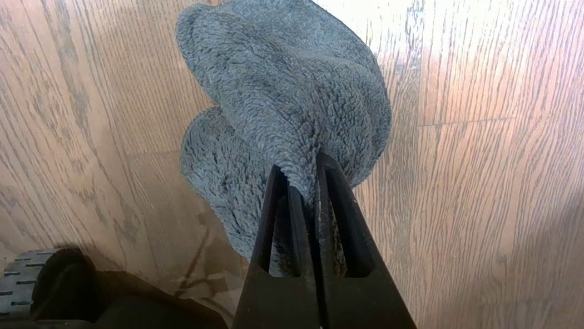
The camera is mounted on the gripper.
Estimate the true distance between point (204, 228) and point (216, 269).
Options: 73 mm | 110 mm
73 mm
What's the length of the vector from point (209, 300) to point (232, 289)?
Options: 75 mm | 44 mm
44 mm
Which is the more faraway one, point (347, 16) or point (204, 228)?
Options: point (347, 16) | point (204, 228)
point (204, 228)
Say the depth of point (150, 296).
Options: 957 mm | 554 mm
554 mm
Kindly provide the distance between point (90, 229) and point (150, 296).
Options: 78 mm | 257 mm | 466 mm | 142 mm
142 mm
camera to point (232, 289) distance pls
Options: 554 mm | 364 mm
554 mm
